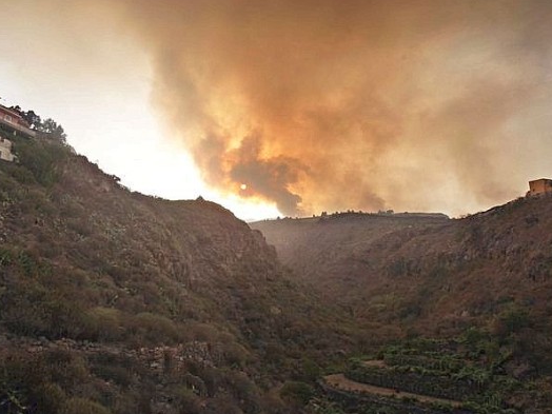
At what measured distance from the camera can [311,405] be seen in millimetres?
27152

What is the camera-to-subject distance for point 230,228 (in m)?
58.1

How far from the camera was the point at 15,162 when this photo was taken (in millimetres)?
35460

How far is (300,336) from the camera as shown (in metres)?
38.2

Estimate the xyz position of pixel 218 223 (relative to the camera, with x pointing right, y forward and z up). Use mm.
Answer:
(-8148, 57144, -2304)

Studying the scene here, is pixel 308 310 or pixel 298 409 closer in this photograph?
pixel 298 409

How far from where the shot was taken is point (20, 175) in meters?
32.5

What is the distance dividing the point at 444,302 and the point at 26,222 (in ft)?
128

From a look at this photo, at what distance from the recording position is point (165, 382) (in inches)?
647

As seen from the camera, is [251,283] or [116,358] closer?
[116,358]

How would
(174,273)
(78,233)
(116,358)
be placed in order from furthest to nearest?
(174,273) → (78,233) → (116,358)

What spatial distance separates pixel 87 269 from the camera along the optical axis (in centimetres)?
2511

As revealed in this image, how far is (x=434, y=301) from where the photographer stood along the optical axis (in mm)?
46194

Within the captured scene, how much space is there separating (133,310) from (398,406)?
17332 mm

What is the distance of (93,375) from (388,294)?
150ft

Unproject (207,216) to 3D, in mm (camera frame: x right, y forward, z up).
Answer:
(-9852, 57525, -1305)

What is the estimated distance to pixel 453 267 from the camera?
51542mm

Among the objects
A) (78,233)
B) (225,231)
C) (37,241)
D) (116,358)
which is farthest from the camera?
(225,231)

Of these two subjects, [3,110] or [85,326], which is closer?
[85,326]

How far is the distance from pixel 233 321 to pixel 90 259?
13815mm

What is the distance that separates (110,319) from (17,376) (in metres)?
7.54

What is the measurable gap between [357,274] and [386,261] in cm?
515

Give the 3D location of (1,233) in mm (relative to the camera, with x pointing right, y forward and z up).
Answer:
(-15642, 22007, -1541)
